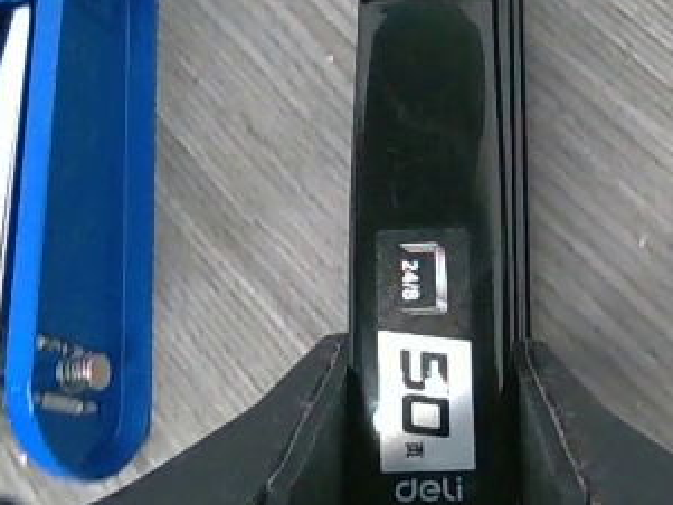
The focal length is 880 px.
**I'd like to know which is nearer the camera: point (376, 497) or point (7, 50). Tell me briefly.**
Pretty sure it's point (376, 497).

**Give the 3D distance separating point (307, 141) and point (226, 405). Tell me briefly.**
Straight line: 6.2 centimetres.

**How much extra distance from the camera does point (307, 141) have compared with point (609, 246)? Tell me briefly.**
It's 2.7 centimetres deeper.

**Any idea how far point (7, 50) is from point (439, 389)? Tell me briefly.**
Approximately 13.6 centimetres.

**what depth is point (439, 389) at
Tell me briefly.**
Roughly 12.1 centimetres.

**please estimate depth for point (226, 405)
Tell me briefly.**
About 19.2 centimetres.

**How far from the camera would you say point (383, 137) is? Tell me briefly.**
I'd say 13.0 centimetres.

